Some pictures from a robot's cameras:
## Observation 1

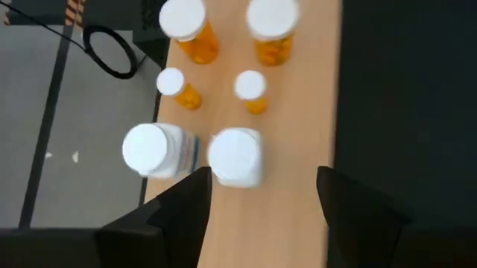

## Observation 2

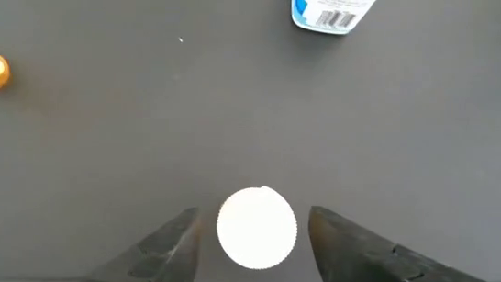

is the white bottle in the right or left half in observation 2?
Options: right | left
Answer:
right
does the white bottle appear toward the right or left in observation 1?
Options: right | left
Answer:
left
